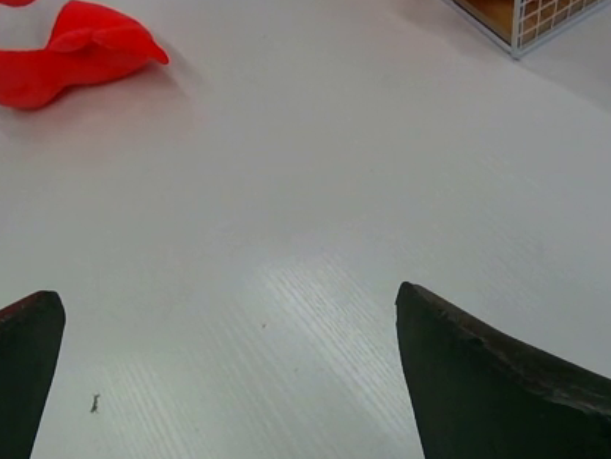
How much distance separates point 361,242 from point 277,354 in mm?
90

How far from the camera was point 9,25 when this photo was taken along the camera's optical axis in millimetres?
449

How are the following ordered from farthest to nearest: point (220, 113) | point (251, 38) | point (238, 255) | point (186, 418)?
point (251, 38) → point (220, 113) → point (238, 255) → point (186, 418)

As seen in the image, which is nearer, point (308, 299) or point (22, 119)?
point (308, 299)

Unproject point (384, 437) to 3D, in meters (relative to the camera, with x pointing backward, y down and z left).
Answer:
(-0.322, 0.114, -0.043)

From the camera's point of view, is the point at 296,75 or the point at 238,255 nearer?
the point at 238,255

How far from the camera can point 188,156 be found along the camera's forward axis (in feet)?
1.480

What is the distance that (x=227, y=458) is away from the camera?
0.334 metres

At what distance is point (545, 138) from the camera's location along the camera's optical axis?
1.270 ft

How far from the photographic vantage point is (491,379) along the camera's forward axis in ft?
0.306

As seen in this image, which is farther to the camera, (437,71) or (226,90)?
(226,90)

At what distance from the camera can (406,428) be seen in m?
0.322

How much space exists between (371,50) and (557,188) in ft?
0.585

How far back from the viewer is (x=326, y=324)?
1.182 ft

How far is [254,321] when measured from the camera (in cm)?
37.2

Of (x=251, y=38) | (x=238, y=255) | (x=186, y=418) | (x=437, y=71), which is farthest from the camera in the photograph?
(x=251, y=38)

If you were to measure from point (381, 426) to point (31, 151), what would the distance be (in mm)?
381

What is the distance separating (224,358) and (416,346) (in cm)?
24.9

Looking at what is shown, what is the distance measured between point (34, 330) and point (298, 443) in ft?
0.771

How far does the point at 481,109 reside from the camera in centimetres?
40.9

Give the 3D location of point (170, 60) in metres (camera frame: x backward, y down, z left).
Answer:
(-0.509, -0.151, 0.121)

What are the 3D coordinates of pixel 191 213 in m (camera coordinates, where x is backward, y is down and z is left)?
(-0.424, -0.012, 0.085)

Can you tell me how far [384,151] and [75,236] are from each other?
9.61 inches
